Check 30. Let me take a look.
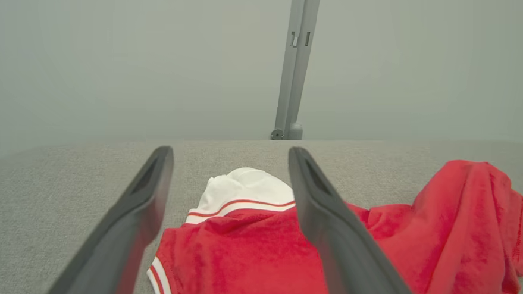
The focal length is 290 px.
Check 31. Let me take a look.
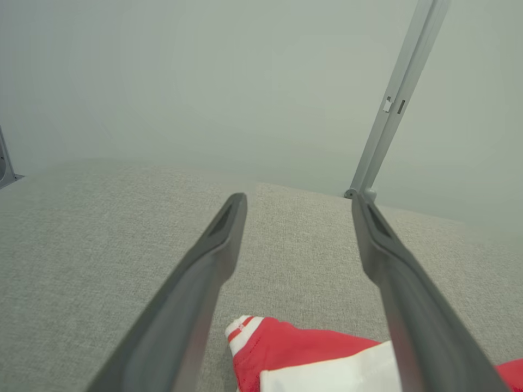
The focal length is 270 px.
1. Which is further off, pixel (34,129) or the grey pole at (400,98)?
Pixel (34,129), it's more distant.
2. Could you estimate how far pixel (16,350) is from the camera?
I'd say 18.6 cm.
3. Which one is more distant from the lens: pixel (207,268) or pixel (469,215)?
It's pixel (469,215).
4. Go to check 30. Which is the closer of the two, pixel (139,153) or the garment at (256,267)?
The garment at (256,267).
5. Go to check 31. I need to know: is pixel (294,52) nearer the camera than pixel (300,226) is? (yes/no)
No.
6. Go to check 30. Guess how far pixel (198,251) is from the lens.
25.7 cm, roughly.
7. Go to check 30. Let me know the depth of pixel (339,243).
Its depth is about 7.6 cm.
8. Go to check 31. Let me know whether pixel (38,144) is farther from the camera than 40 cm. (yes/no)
Yes.
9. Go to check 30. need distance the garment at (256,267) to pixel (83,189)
My estimate is 24.1 cm.
